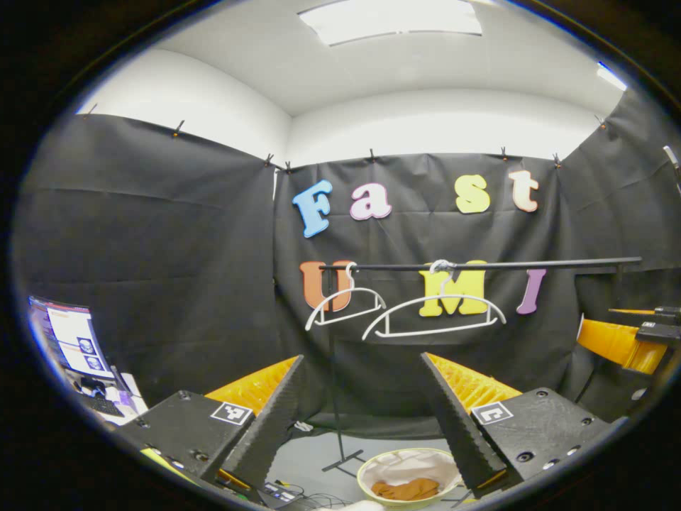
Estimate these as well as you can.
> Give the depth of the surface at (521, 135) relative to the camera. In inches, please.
40 inches, roughly.
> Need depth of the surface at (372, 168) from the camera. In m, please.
It's about 1.12 meters away.
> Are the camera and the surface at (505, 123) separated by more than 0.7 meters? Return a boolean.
True
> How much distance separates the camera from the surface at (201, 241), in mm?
It's 865 millimeters away.
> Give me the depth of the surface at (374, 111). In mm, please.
The depth is 1525 millimeters.
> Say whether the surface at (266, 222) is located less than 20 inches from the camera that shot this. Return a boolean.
False
